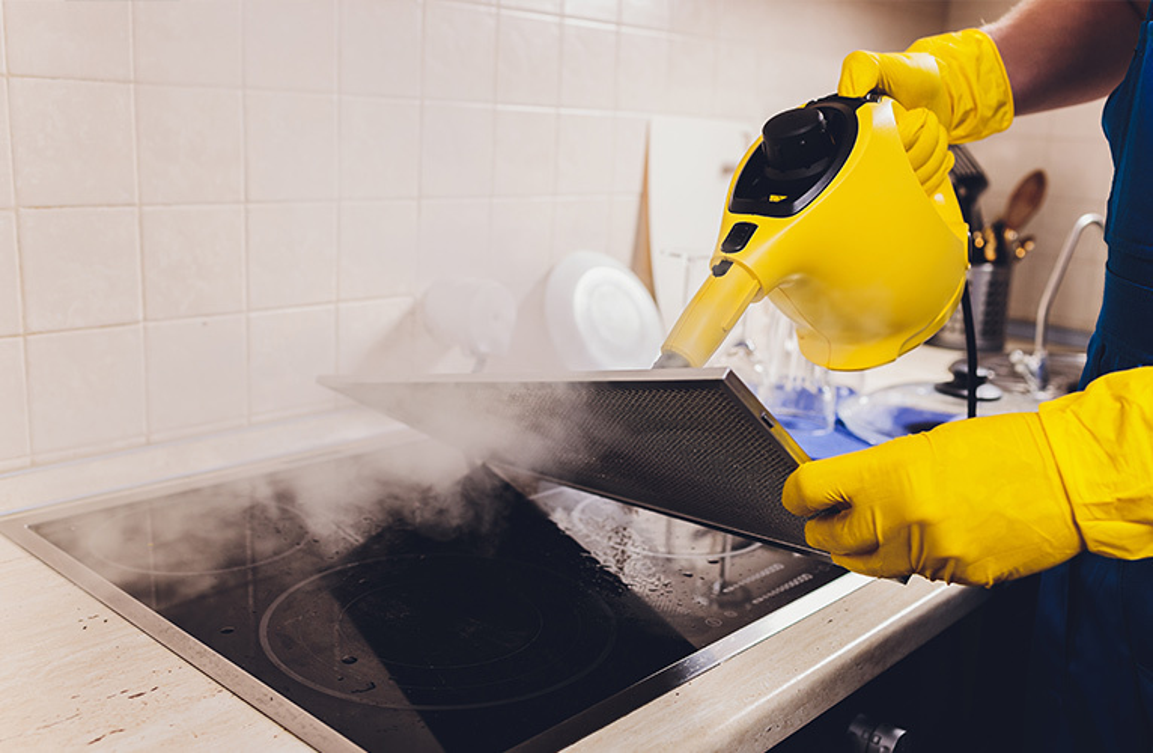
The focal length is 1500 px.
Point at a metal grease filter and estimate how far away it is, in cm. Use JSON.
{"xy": [619, 437], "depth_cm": 98.2}
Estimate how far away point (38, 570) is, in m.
0.994
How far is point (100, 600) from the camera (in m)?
0.957
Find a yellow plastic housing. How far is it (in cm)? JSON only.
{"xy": [843, 262], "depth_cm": 99.0}
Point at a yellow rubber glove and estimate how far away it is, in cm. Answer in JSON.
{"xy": [940, 82], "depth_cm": 109.8}
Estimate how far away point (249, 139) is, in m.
1.217
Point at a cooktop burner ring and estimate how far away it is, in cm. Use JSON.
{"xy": [434, 636], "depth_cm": 95.2}
